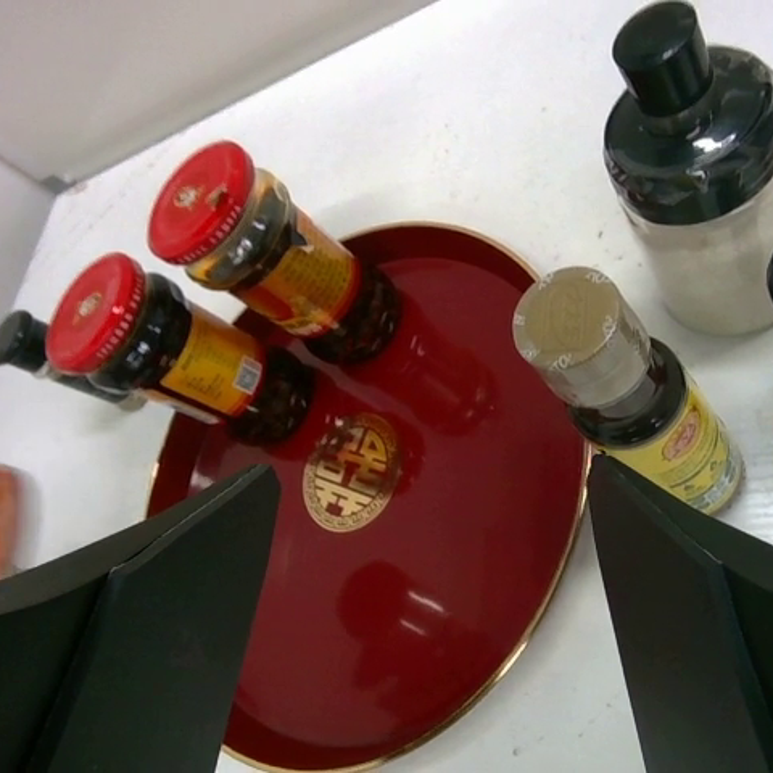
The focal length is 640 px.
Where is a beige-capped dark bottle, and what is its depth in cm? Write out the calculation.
Pixel: (633, 401)
Edge pixels: (584, 434), (675, 356)
Size in pixels = sqrt((675 - 584)^2 + (434 - 356)^2) = 120 px
True size ≈ 3.4 cm
Distance from the camera = focal length * true size / size in pixels = 640 * 3.4 / 120 = 18.1 cm
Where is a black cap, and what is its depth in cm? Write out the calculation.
Pixel: (662, 60)
Edge pixels: (622, 73), (706, 45)
Size in pixels = sqrt((706 - 622)^2 + (73 - 45)^2) = 89 px
True size ≈ 2.5 cm
Distance from the camera = focal length * true size / size in pixels = 640 * 2.5 / 89 = 18.0 cm
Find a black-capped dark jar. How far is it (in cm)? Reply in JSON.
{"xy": [698, 140], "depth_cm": 19.9}
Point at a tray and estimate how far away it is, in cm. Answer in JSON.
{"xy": [408, 588], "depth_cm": 31.8}
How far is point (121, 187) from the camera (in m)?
0.693
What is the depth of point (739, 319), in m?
0.270
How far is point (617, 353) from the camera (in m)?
0.151
